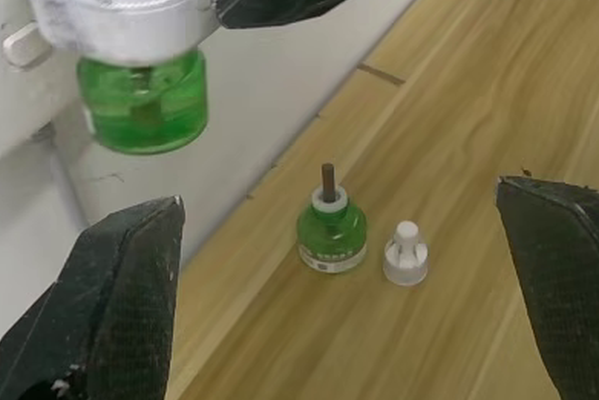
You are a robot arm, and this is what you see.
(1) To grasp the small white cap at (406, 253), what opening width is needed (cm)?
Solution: 2.6 cm.
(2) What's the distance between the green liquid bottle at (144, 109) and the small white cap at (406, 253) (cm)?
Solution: 22.5 cm.
